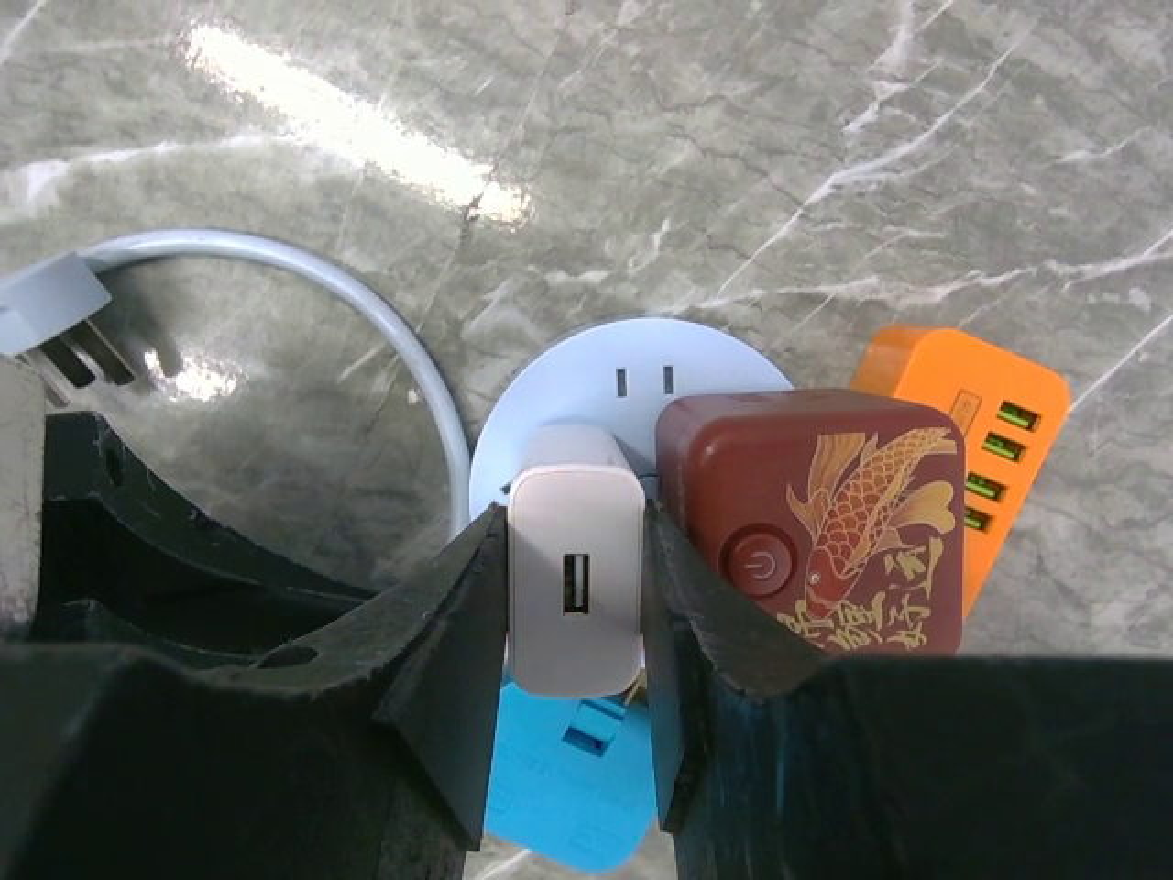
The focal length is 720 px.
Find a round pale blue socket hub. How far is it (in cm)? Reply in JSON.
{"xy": [609, 376], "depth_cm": 20.2}
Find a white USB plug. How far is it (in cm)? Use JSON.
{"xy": [576, 499], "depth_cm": 14.2}
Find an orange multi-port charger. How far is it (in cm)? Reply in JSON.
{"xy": [1003, 398], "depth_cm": 19.7}
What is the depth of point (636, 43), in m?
0.207
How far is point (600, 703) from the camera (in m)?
0.224
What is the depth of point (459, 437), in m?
0.220
